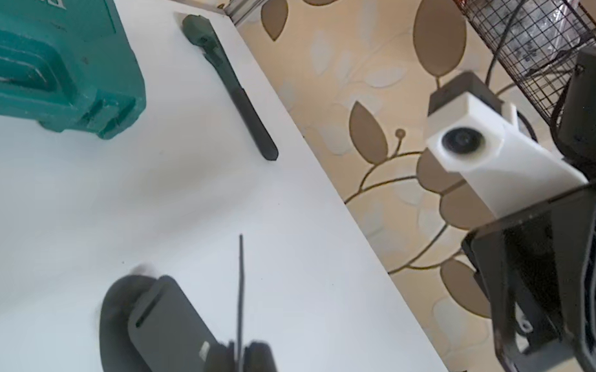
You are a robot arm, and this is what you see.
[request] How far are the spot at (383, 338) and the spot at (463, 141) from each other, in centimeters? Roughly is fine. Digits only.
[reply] 40
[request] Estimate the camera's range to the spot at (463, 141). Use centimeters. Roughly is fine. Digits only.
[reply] 27
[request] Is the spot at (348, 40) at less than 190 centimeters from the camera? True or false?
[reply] true
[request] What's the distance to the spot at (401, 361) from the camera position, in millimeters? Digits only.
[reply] 620
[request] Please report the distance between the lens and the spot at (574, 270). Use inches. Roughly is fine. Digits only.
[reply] 9
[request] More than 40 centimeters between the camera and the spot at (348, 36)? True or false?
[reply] true
